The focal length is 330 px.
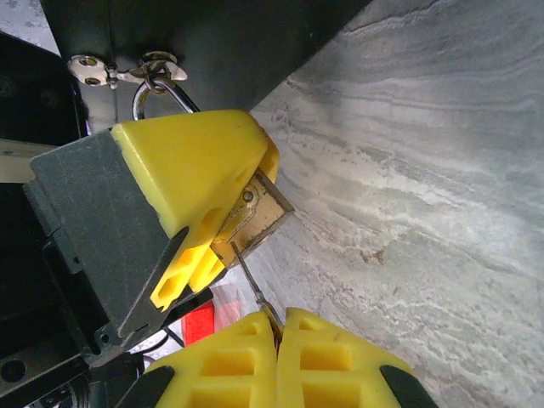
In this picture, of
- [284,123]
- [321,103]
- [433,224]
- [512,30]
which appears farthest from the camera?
[284,123]

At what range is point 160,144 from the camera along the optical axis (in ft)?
0.289

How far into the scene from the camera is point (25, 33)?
1.808 ft

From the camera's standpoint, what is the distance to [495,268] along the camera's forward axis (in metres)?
0.073

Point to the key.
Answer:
(249, 276)

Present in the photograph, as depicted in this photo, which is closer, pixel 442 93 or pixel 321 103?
pixel 442 93

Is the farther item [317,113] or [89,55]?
[317,113]

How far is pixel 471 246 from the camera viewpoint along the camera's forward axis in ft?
0.253

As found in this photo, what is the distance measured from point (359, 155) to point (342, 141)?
1.1 centimetres

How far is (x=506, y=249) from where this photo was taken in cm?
7.0

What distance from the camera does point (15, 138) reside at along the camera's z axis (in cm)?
12.4

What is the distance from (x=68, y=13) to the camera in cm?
8.8

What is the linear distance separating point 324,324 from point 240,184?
45 millimetres

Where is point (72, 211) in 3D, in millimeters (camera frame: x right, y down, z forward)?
(-57, 2, 94)

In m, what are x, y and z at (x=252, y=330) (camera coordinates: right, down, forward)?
(-0.005, 0.031, 0.081)

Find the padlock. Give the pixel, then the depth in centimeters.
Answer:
(260, 212), 10.2 centimeters

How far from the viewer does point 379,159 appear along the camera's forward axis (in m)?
0.101

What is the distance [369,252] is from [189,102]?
8.0cm

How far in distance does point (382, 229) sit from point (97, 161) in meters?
0.086
